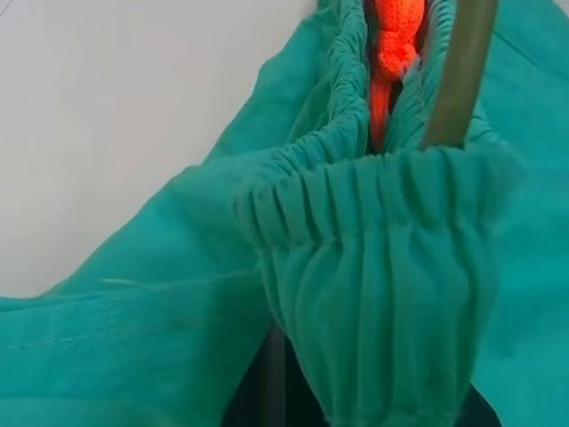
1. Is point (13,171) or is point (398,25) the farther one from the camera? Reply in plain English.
I think point (13,171).
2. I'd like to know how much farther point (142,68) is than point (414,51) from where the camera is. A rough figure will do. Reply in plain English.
The gap is 0.19 meters.
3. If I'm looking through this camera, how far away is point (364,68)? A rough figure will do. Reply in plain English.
About 0.10 meters from the camera.
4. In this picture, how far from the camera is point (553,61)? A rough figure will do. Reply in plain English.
Somewhere near 0.23 meters.
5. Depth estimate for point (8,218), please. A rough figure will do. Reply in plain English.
Approximately 0.24 meters.
